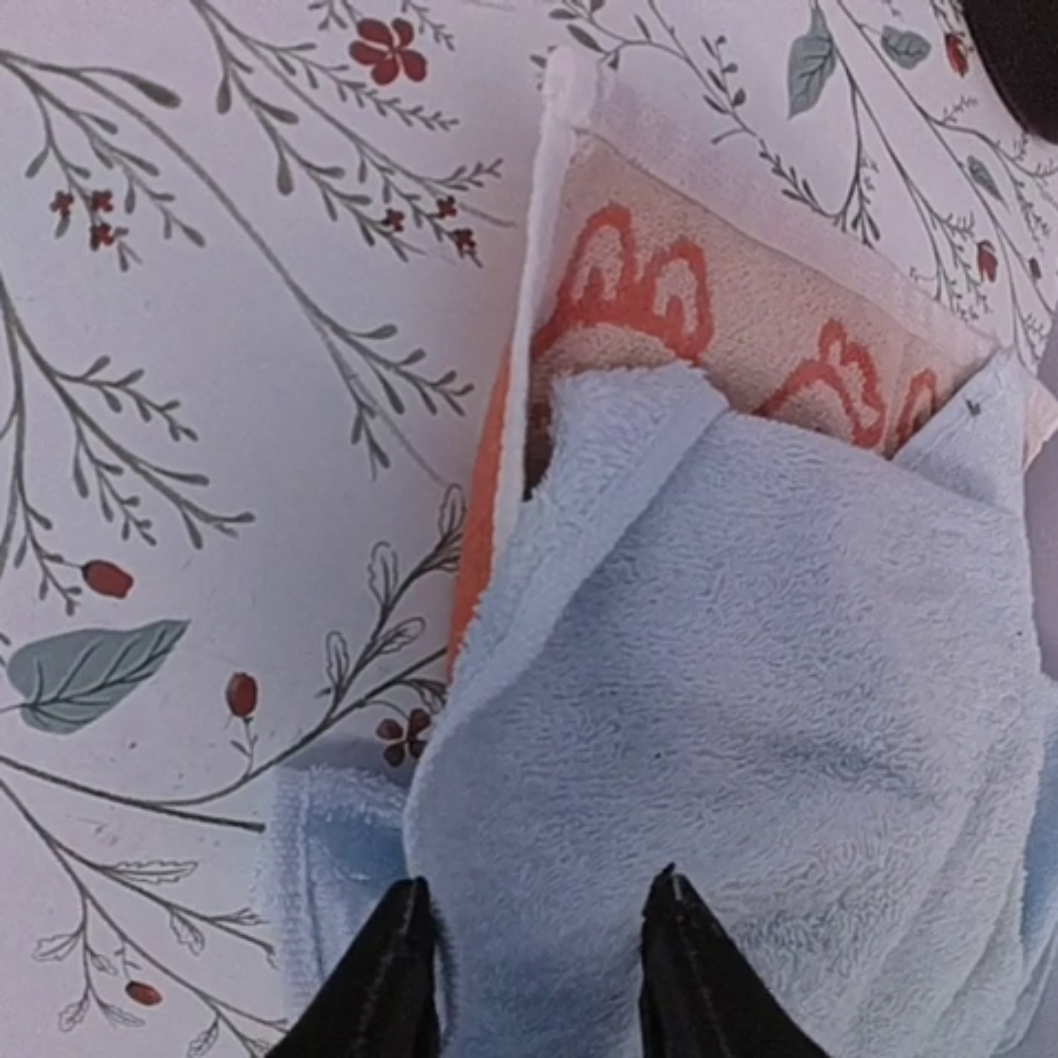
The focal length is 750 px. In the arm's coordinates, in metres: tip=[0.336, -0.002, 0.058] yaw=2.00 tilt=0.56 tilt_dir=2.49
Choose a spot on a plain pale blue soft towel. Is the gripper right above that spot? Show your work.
Plain pale blue soft towel: pixel (748, 671)
Where the gripper would land: (516, 883)
Offset right in the image ≈ 0.054 m
Offset up in the image ≈ 0.017 m
Image right, in the arm's axes = (cos(yaw), sin(yaw)) = (cos(2.00), sin(2.00)) = (-0.416, 0.909)
Image up, in the arm's axes = (-sin(yaw), cos(yaw)) = (-0.909, -0.416)
Move = offset right * image right + offset up * image up = 0.054 * (-0.416, 0.909) + 0.017 * (-0.909, -0.416) = (-0.038, 0.042) m
Target = tip + move = (0.336, -0.002) + (-0.038, 0.042) = (0.298, 0.040) m
Length of the move = sqrt((-0.038)^2 + 0.042^2) = 0.057 m
Lined up (within 0.02 m)? 0.057 >= 0.02, so no
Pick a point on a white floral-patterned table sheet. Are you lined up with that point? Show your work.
White floral-patterned table sheet: pixel (168, 263)
Where the gripper would land: (516, 883)
Offset right in the image ≈ -0.036 m
Offset up in the image ≈ 0.091 m
Image right, in the arm's axes = (cos(yaw), sin(yaw)) = (cos(2.00), sin(2.00)) = (-0.416, 0.909)
Image up, in the arm's axes = (-sin(yaw), cos(yaw)) = (-0.909, -0.416)
Move = offset right * image right + offset up * image up = -0.036 * (-0.416, 0.909) + 0.091 * (-0.909, -0.416) = (-0.068, -0.071) m
Target = tip + move = (0.336, -0.002) + (-0.068, -0.071) = (0.268, -0.073) m
Length of the move = sqrt((-0.068)^2 + (-0.071)^2) = 0.098 m
Lined up (within 0.02 m)? 0.098 >= 0.02, so no
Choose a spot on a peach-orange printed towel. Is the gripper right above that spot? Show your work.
Peach-orange printed towel: pixel (664, 258)
Where the gripper would land: (516, 883)
Offset right in the image ≈ 0.059 m
Offset up in the image ≈ 0.094 m
Image right, in the arm's axes = (cos(yaw), sin(yaw)) = (cos(2.00), sin(2.00)) = (-0.416, 0.909)
Image up, in the arm's axes = (-sin(yaw), cos(yaw)) = (-0.909, -0.416)
Move = offset right * image right + offset up * image up = 0.059 * (-0.416, 0.909) + 0.094 * (-0.909, -0.416) = (-0.110, 0.015) m
Target = tip + move = (0.336, -0.002) + (-0.110, 0.015) = (0.226, 0.013) m
Length of the move = sqrt((-0.110)^2 + 0.015^2) = 0.111 m
Lined up (within 0.02 m)? 0.111 >= 0.02, so no
